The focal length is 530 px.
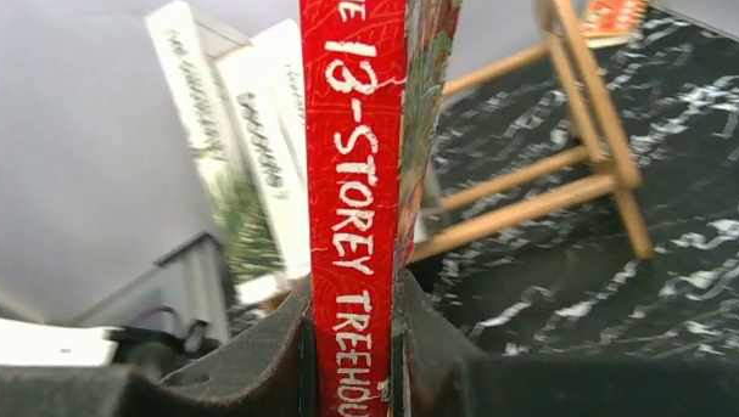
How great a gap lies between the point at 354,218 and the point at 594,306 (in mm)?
447

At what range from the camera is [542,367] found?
33 millimetres

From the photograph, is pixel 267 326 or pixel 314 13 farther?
pixel 267 326

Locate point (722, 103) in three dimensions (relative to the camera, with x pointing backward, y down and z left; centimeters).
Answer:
(-55.7, -11.3, -38.2)

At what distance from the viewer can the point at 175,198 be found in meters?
0.77

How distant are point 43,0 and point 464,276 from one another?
54.9 cm

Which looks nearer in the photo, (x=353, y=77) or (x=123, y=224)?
(x=353, y=77)

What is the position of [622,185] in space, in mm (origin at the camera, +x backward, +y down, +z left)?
(-432, -19, -211)

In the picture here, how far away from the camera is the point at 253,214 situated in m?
0.46

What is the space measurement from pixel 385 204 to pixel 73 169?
72.6 cm

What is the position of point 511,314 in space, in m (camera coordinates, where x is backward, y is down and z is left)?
(-0.509, 0.103, -0.139)

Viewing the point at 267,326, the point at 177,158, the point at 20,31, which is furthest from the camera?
the point at 177,158

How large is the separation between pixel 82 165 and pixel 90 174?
0.051ft

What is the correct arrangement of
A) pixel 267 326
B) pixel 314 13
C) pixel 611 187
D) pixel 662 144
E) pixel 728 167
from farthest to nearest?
pixel 662 144, pixel 728 167, pixel 611 187, pixel 267 326, pixel 314 13

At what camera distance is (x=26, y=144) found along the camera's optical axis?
0.66 m

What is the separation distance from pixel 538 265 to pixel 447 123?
28.4cm

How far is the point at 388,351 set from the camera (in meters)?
0.11

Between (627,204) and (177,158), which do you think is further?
(177,158)

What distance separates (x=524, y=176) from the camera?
0.56 m

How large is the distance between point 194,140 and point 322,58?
0.42 m

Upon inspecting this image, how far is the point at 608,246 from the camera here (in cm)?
50.9

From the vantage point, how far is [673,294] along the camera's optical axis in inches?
17.73

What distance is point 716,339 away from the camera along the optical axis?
1.351ft
